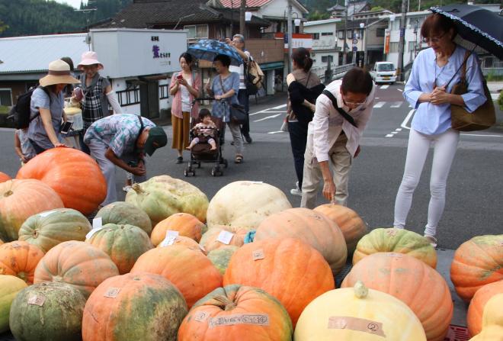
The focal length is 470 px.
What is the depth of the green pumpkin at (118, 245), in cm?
262.5
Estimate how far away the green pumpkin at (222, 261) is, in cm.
258.0
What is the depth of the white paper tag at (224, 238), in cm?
288.9
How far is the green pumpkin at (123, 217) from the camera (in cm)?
316.6
